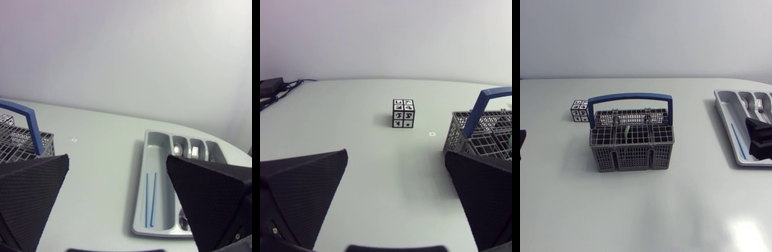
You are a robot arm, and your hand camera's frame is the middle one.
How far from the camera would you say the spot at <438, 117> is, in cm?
49.7 centimeters

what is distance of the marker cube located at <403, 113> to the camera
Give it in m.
0.426 meters

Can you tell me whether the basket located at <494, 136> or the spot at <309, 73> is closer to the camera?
the basket located at <494, 136>

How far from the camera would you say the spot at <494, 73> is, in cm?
68.6 centimeters

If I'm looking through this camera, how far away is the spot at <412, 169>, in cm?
34.9 centimeters

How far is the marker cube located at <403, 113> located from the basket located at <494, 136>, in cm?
24.2 centimeters

